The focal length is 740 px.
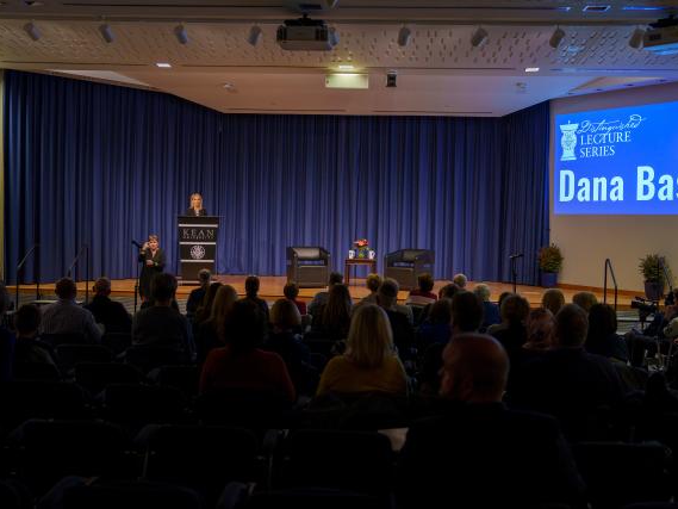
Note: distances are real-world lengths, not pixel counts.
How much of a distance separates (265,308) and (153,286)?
36.5 inches

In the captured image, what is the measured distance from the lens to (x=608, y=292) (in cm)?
1400

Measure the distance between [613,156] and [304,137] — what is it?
7.30 m

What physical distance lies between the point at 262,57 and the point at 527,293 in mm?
6831

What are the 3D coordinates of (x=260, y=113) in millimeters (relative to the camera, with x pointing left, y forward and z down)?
(1866, 17564, -3336)

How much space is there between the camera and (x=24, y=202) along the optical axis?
13395mm

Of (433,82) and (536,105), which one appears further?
(536,105)

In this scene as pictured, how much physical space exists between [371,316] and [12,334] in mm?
1700

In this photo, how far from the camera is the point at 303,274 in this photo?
46.3ft

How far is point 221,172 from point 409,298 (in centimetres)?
1111

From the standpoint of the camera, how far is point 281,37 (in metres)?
8.30

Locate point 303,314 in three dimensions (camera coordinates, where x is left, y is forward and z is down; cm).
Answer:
(36, 737, 59)

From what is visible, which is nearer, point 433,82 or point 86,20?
point 86,20

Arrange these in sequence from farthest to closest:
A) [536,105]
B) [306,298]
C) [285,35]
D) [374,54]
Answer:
[536,105] > [306,298] > [374,54] > [285,35]

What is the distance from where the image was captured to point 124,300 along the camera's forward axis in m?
12.4

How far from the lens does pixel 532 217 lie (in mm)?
16106

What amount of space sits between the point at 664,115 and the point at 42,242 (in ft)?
37.3

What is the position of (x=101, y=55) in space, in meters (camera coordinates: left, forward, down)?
(3.34, 10.42, -2.80)

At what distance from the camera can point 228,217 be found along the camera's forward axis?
17940mm

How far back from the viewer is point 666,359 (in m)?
7.09

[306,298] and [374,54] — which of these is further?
[306,298]

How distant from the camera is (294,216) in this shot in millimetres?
17938

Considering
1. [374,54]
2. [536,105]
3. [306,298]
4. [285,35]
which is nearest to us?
[285,35]
